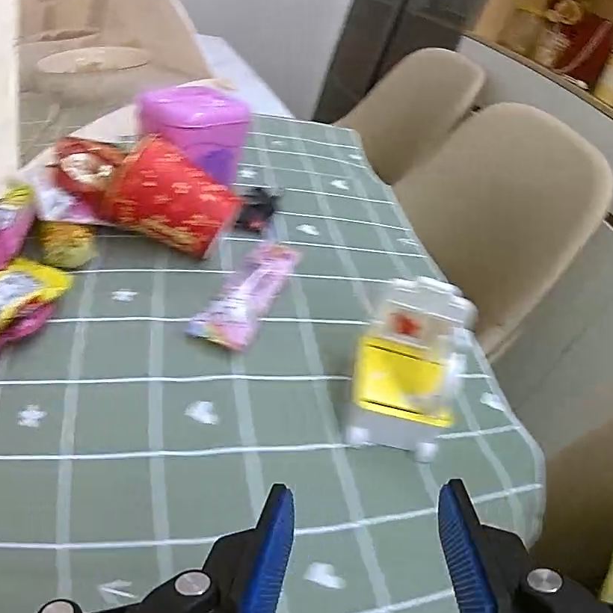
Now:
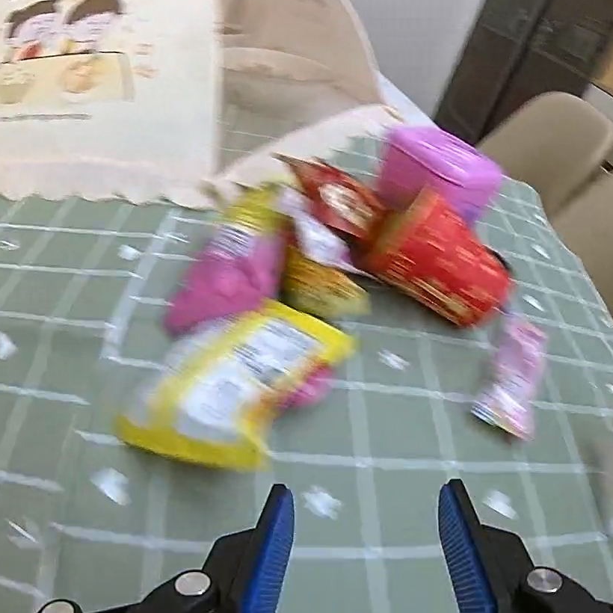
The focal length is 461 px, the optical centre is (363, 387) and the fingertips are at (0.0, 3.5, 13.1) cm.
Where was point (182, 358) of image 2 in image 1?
out of view
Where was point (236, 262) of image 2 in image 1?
out of view
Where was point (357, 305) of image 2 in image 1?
[87, 250]
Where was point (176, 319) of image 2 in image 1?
out of view
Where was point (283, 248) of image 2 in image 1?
[33, 216]
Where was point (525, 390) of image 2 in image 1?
[250, 304]
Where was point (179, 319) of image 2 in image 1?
out of view
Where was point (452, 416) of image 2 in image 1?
[169, 336]
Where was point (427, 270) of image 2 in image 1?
[149, 209]
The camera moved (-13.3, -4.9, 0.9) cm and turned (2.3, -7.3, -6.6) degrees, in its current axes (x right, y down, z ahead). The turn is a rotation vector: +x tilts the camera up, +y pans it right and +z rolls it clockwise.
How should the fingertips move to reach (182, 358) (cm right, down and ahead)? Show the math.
In image 1: out of view, so can't triangulate
Depth by eye ~ 20.0 cm
Right of the camera ~ -8.3 cm
Down from the camera ~ -1.4 cm
From the fingertips = (right, down, depth) - fingertips = (-8.3, -1.4, 20.0) - (0.0, 3.5, 13.1) = (-8.3, -4.9, 6.9) cm
Between the fingers? no
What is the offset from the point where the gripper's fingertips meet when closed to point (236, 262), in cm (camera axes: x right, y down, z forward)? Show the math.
In image 1: out of view, so can't triangulate
Depth by eye ~ 24.5 cm
Right of the camera ~ -7.1 cm
Down from the camera ~ -7.1 cm
From the fingertips = (right, down, depth) - fingertips = (-7.1, -7.1, 24.5) - (0.0, 3.5, 13.1) = (-7.1, -10.6, 11.4) cm
Between the fingers? no
